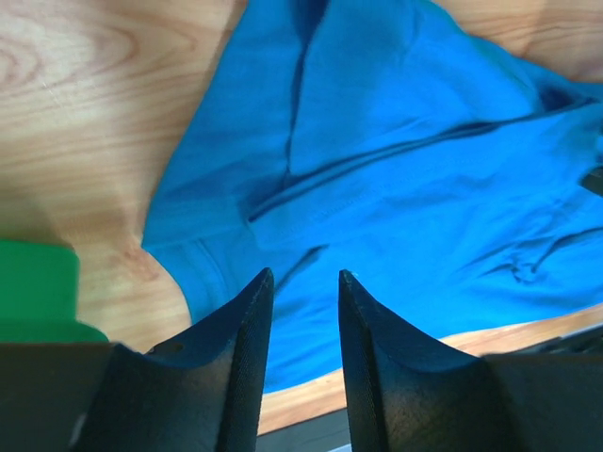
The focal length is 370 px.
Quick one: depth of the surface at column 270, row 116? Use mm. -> That's 146 millimeters.
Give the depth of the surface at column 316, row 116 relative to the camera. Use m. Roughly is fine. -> The camera is 0.15 meters from the surface at column 316, row 116.
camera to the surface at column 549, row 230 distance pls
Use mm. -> Maybe 260 millimeters.
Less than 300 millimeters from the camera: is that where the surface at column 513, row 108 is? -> Yes
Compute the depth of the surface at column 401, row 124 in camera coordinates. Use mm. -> 162 millimeters or so.
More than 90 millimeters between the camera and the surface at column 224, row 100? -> Yes
